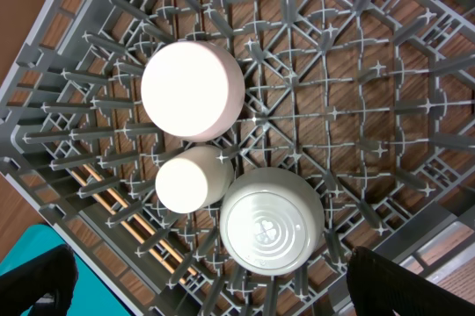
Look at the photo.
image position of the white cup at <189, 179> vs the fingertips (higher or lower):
higher
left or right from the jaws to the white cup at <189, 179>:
left
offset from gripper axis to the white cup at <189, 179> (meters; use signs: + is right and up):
-0.022, -0.069
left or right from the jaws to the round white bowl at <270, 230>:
right
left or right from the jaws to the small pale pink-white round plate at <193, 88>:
left
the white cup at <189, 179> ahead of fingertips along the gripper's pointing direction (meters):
0.180
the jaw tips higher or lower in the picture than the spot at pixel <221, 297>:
higher
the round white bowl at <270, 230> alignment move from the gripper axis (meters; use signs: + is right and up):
0.059, -0.115
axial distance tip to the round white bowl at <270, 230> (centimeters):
15.8
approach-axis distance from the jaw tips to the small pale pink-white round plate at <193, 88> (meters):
0.228
